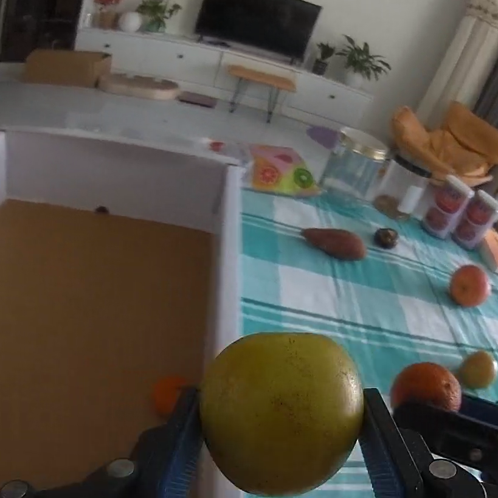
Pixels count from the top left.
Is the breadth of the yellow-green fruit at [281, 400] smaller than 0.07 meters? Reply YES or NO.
YES.
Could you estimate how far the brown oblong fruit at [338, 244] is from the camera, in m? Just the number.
0.511
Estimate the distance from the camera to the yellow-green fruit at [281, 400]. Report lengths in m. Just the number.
0.094
